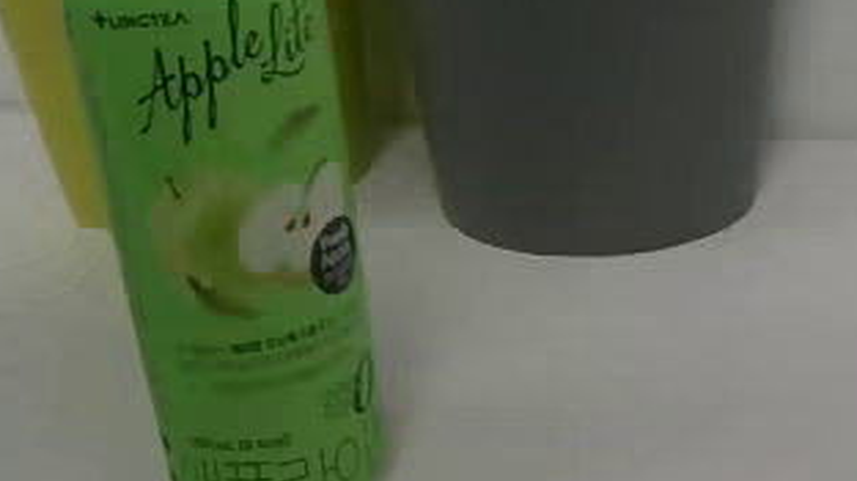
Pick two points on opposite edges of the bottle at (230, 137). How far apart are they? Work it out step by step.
Physical size ≈ 5.8 cm
Edge pixels: (100, 157), (339, 121)
Size in the image = sqrt((339 - 100)^2 + (157 - 121)^2) = 242 px
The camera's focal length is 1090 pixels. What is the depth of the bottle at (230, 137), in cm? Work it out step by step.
Distance = focal length * physical size / size in the image = 1090 * 5.8 / 242 = 26.1 cm
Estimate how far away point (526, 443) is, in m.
0.347
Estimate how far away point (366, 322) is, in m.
0.310
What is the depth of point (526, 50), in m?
0.434
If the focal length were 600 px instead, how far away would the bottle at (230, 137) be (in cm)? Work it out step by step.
Distance = focal length * physical size / size in the image = 600 * 5.8 / 242 = 14.4 cm
